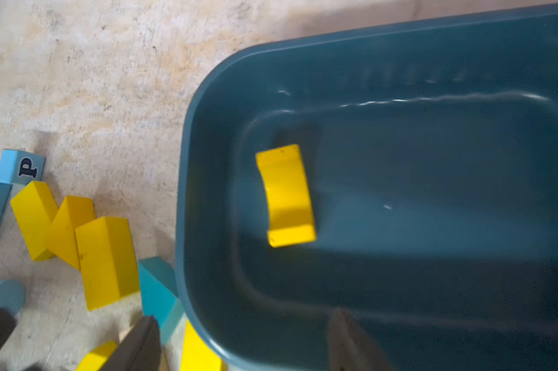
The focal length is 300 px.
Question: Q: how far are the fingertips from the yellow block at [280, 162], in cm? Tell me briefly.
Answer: Roughly 11.3 centimetres.

